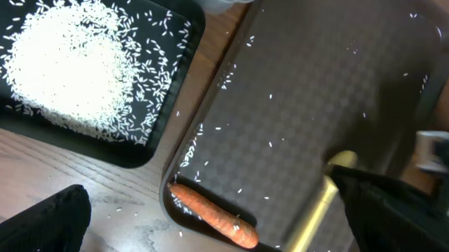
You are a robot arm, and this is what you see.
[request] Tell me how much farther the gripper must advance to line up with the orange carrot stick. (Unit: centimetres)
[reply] 15.2
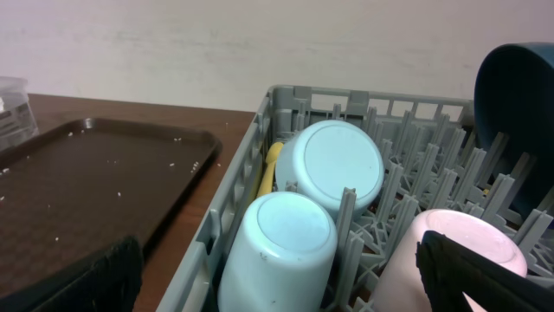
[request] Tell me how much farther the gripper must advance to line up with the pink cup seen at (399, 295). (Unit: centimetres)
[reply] 5.1
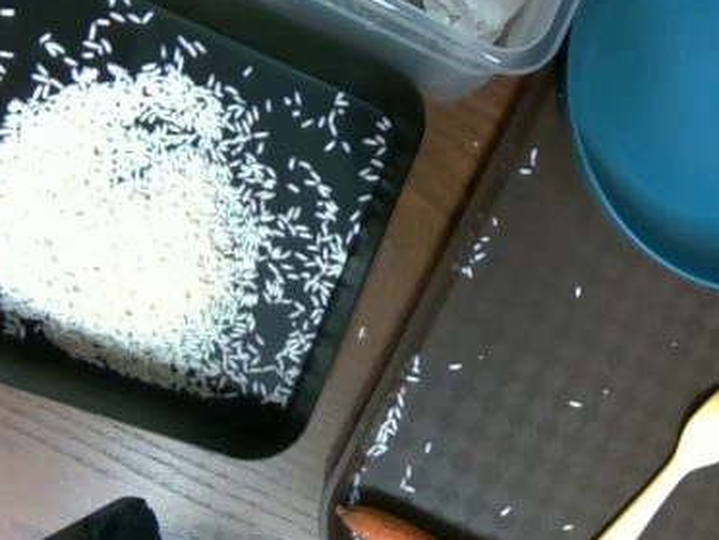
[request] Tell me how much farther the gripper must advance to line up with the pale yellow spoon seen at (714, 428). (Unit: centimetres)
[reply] 22.3
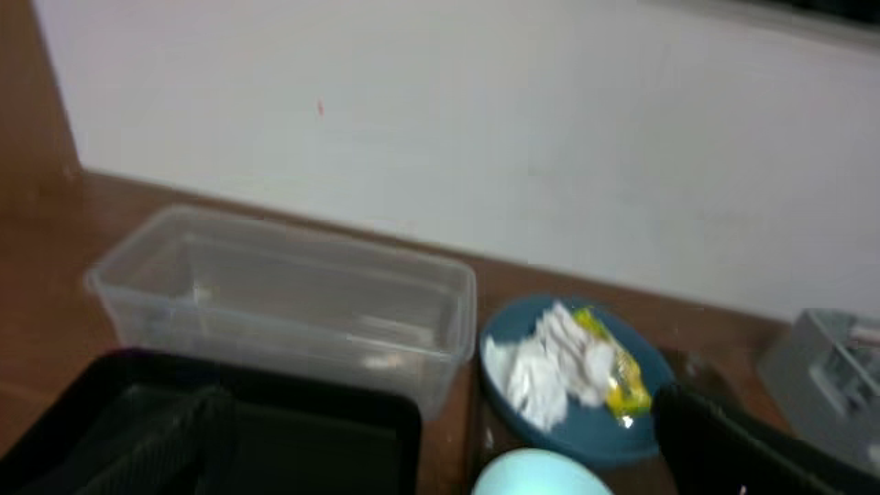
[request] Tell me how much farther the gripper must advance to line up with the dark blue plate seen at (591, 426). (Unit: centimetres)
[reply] 24.5
